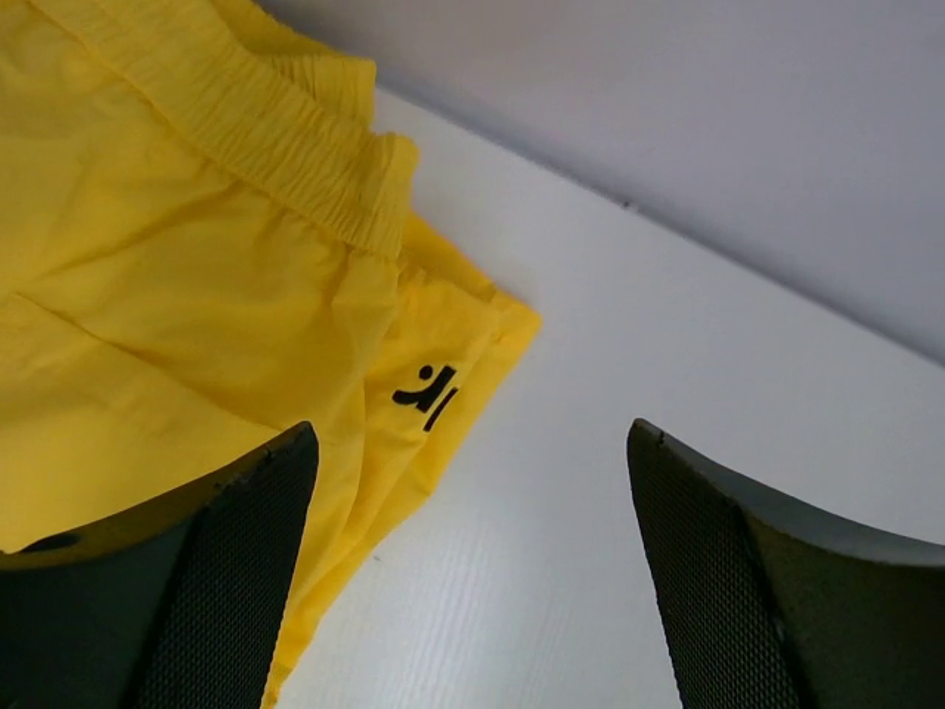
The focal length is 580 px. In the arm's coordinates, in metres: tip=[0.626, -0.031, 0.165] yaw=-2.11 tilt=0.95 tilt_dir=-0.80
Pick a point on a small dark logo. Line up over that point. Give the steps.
Small dark logo: pixel (424, 393)
Where the gripper would land: (382, 402)
Offset right in the picture ≈ 0.020 m
Offset up in the picture ≈ 0.004 m
Picture right, in the arm's axes = (cos(yaw), sin(yaw)) = (cos(-2.11), sin(-2.11)) = (-0.513, -0.858)
Picture up, in the arm's axes = (-sin(yaw), cos(yaw)) = (0.858, -0.513)
Move = offset right · picture right + offset up · picture up = 0.020 · (-0.513, -0.858) + 0.004 · (0.858, -0.513) = (-0.007, -0.019) m
New position = tip + move = (0.626, -0.031) + (-0.007, -0.019) = (0.619, -0.050) m
Length of the move = √((-0.007)² + (-0.019)²) = 0.02025 m
Lined up before the move (within 0.02 m)? 0.02025 ≥ 0.02, so no
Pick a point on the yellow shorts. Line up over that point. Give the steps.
Yellow shorts: pixel (192, 296)
Where the gripper would land: (382, 402)
Offset right in the picture ≈ -0.078 m
Offset up in the picture ≈ 0.044 m
Picture right, in the arm's axes = (cos(yaw), sin(yaw)) = (cos(-2.11), sin(-2.11)) = (-0.513, -0.858)
Picture up, in the arm's axes = (-sin(yaw), cos(yaw)) = (0.858, -0.513)
Move = offset right · picture right + offset up · picture up = -0.078 · (-0.513, -0.858) + 0.044 · (0.858, -0.513) = (0.078, 0.044) m
New position = tip + move = (0.626, -0.031) + (0.078, 0.044) = (0.704, 0.013) m
Length of the move = √(0.078² + 0.044²) = 0.090 m
Lined up before the move (within 0.02 m)? 0.090 ≥ 0.02, so no
